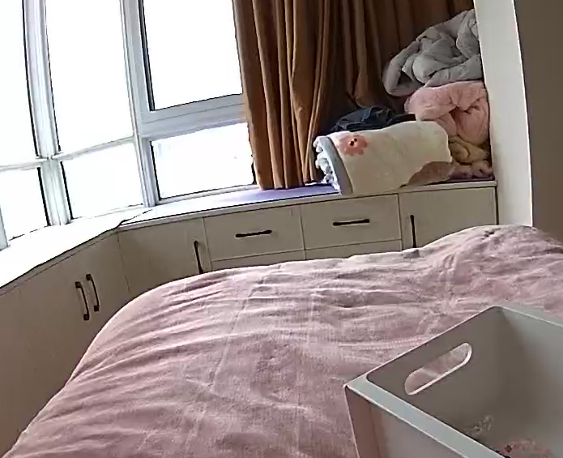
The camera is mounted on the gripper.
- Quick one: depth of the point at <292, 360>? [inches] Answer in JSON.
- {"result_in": 22.6}
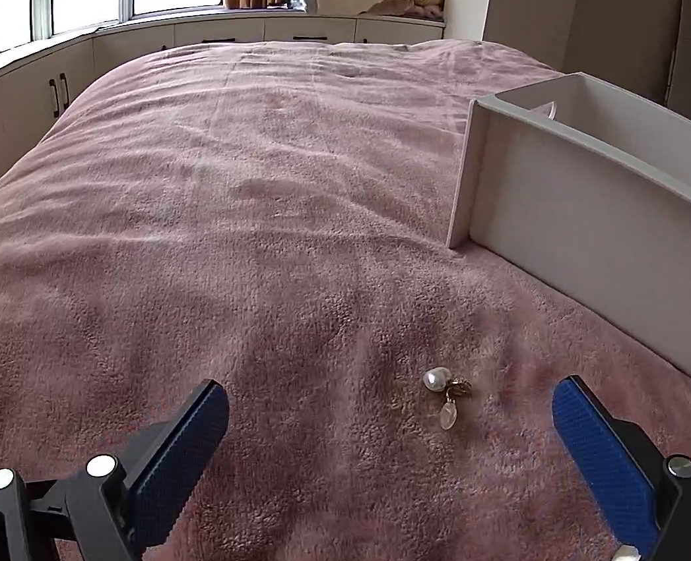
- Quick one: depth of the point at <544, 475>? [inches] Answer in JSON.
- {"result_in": 5.1}
